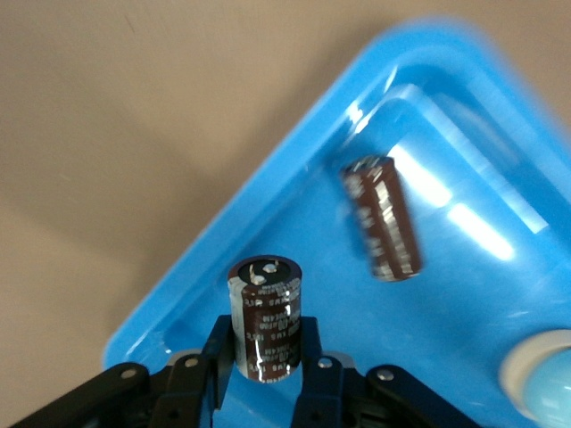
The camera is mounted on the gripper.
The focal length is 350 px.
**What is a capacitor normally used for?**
Storing electrical charge in circuits.

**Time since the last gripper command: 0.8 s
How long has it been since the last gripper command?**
It has been 0.8 s since the last gripper command.

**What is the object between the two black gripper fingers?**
A brown cylindrical capacitor.

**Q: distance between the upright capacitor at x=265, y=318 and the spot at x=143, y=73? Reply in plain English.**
Around 138 millimeters, point to point.

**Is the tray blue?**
Yes, the tray is blue.

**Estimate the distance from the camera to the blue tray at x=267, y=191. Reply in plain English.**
162 millimeters, roughly.

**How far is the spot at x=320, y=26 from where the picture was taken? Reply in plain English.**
The depth is 169 millimeters.

